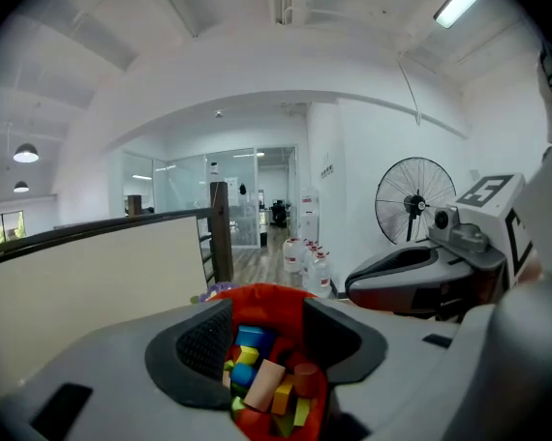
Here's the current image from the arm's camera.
1. Where in the image do you see the red container, and how far from the camera (in centimetres)?
(285, 304), 18 cm
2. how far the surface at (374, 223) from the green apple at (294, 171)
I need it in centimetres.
I don't see a green apple.
